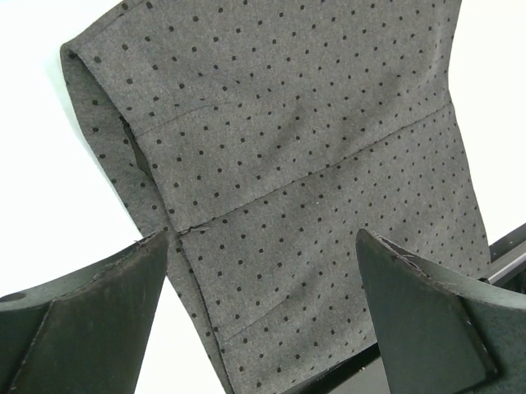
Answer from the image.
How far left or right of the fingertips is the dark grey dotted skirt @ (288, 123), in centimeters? 2.6 cm to the right.
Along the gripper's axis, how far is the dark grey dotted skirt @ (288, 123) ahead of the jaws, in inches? Approx. 7.0 in.
